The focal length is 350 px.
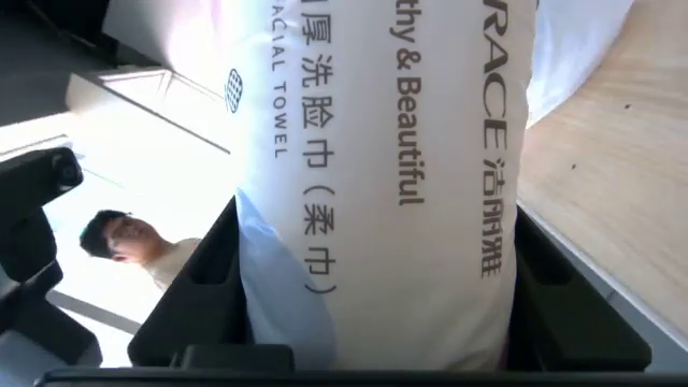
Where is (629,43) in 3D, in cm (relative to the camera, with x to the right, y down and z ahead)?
(23.7, -12.2, 28.6)

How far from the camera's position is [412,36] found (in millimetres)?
69

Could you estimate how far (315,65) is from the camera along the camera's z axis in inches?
2.79

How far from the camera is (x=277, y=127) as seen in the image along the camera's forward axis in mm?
74

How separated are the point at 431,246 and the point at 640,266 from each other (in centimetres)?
19.2

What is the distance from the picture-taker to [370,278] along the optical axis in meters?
0.07

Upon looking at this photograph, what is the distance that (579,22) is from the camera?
0.946 feet

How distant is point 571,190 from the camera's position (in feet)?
0.85

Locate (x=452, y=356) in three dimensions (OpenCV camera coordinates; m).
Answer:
(0.024, 0.036, 0.075)

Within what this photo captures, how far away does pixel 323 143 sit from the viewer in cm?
7.2

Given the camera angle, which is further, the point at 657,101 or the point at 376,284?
the point at 657,101

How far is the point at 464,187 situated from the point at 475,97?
0.74 inches

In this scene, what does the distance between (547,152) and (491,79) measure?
0.896ft

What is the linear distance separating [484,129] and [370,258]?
36 mm

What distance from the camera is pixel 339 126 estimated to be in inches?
2.82

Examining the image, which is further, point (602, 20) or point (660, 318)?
point (602, 20)

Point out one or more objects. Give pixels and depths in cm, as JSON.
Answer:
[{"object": "pack", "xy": [375, 184], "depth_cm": 7.2}]

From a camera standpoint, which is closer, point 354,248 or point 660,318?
point 354,248
